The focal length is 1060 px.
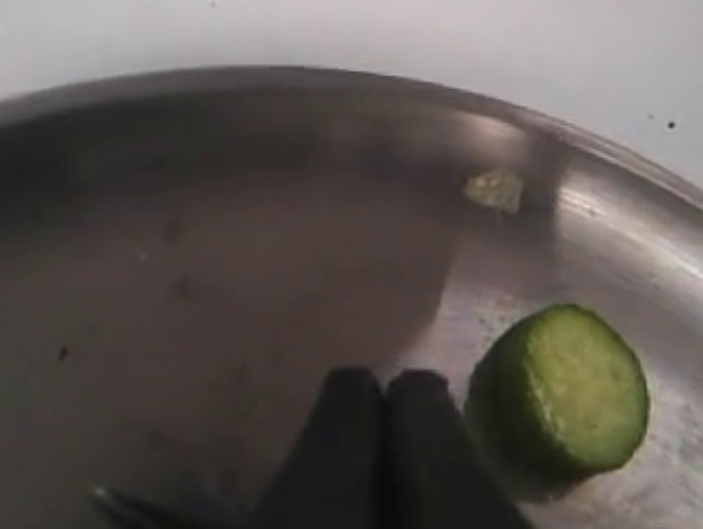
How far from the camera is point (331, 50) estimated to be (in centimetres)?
15.8

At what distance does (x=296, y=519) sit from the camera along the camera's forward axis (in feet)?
0.287

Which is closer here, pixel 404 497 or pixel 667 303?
pixel 404 497

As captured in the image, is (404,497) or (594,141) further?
(594,141)

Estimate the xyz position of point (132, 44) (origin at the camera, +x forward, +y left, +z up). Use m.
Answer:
(0.143, 0.030, 0.030)

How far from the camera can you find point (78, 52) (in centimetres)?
13.8

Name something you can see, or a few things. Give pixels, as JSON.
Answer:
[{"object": "cut slice", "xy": [561, 389]}]

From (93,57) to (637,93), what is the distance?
0.097m

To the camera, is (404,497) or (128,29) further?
(128,29)

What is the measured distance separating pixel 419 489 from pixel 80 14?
0.273ft

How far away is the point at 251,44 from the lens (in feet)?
0.499

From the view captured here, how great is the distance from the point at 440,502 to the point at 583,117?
4.06 inches

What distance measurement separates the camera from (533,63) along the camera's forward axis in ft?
0.582

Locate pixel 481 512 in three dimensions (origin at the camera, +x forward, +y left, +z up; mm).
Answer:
(88, -11, -20)

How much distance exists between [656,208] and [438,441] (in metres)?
0.089

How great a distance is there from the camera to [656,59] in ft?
0.634

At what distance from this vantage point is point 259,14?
15.5cm

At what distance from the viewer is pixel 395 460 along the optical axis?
9.8 cm
